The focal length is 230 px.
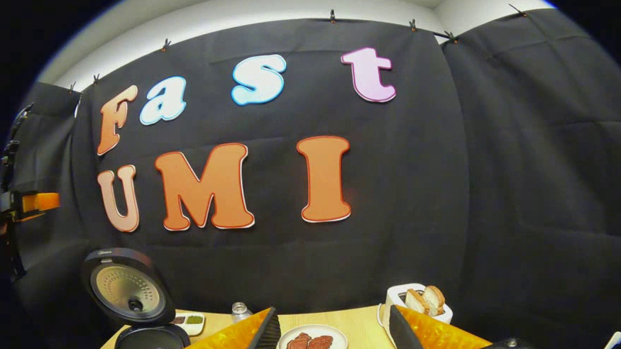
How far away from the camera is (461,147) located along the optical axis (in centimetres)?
73.9

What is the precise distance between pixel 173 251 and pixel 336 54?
3.385 ft

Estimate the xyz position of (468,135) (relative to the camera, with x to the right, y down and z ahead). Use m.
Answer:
(0.604, -0.205, 0.722)

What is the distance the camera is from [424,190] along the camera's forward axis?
73.8cm

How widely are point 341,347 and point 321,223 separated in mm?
454

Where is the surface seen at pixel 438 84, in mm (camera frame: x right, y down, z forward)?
(497, -446, 751)

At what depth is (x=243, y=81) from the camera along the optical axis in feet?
2.388

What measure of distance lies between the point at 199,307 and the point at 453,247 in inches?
42.84

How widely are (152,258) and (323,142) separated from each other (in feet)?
2.779

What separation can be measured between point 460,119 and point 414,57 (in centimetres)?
34.4

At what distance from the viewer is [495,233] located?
55.7 centimetres

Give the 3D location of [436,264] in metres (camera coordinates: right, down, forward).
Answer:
(0.497, 0.391, 0.726)

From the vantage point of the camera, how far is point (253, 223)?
0.720 meters

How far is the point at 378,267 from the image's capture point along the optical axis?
2.405ft

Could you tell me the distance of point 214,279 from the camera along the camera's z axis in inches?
27.86

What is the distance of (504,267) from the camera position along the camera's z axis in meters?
0.480

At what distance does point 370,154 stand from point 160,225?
0.821 metres

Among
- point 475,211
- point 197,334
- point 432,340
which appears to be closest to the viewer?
point 432,340

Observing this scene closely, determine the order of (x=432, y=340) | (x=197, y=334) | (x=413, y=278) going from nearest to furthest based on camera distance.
(x=432, y=340), (x=197, y=334), (x=413, y=278)

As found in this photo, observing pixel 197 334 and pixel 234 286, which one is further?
pixel 234 286

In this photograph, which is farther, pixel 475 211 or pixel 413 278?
pixel 413 278

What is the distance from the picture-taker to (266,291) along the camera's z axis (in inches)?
28.17

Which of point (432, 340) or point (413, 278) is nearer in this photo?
point (432, 340)
